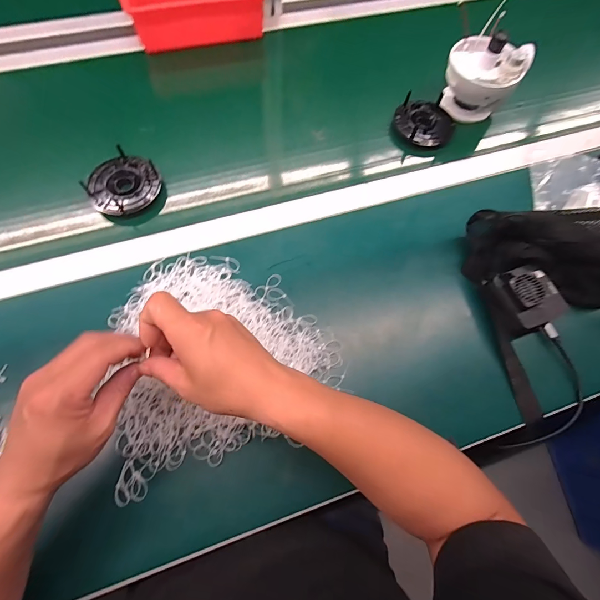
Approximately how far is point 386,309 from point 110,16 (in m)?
0.773

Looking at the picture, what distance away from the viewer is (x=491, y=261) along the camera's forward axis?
43.0cm

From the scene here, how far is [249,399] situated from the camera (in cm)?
25.2

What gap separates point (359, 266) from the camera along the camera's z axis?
1.503ft

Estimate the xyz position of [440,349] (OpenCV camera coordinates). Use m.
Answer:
(0.183, 0.065, 0.427)

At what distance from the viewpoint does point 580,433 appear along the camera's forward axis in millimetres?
957

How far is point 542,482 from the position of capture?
109.1 cm

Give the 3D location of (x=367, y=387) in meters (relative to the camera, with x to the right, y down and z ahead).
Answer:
(0.084, 0.108, 0.403)

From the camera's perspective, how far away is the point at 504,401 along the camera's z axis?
1.312 ft

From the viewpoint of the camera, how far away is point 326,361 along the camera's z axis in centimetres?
40.7

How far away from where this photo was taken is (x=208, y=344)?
0.818 ft

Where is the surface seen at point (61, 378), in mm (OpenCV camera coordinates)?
(-177, 58, 242)

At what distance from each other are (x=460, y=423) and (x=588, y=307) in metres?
0.264

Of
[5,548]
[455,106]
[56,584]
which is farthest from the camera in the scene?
[455,106]

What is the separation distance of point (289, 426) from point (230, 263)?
260 millimetres

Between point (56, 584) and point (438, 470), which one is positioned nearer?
point (438, 470)

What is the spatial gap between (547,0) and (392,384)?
92.2cm

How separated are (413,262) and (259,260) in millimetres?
219

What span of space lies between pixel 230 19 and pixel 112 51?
226mm

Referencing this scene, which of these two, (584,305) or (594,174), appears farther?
(594,174)

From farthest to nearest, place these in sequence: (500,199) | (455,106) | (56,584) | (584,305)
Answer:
(455,106), (500,199), (584,305), (56,584)

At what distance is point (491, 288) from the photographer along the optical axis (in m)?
0.429

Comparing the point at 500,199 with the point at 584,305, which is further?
the point at 500,199
